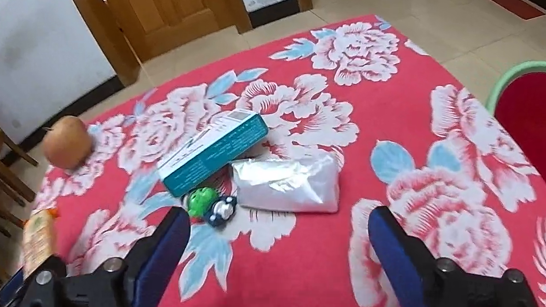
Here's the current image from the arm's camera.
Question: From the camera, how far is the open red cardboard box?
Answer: This image doesn't seem to have an open red cardboard box in it.

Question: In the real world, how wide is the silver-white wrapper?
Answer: About 3.5 cm, judging by the image.

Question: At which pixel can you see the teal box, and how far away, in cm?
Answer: (215, 155), 19.2 cm

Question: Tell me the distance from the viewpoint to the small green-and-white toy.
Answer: About 18.4 cm from the camera.

